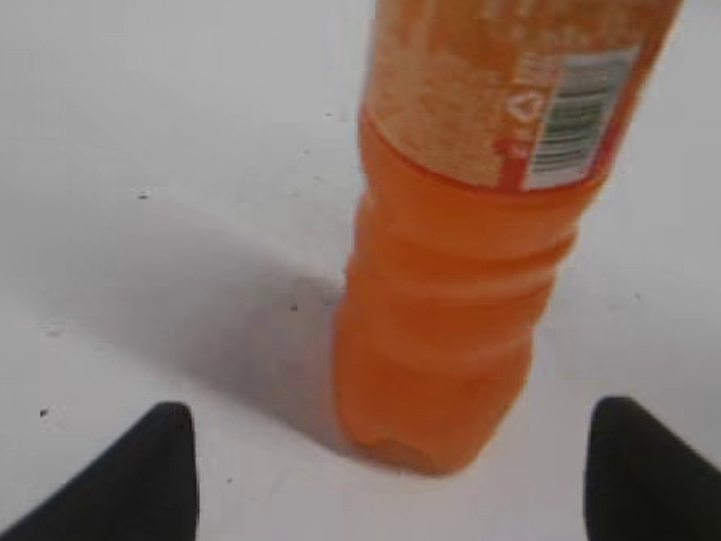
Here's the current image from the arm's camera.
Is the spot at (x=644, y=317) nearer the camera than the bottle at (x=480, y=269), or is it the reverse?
the bottle at (x=480, y=269)

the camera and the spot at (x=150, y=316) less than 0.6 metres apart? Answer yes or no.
yes

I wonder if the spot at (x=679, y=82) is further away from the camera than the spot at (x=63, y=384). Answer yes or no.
yes

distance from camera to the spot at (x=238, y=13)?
0.394 metres

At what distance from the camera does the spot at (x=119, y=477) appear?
0.095 metres

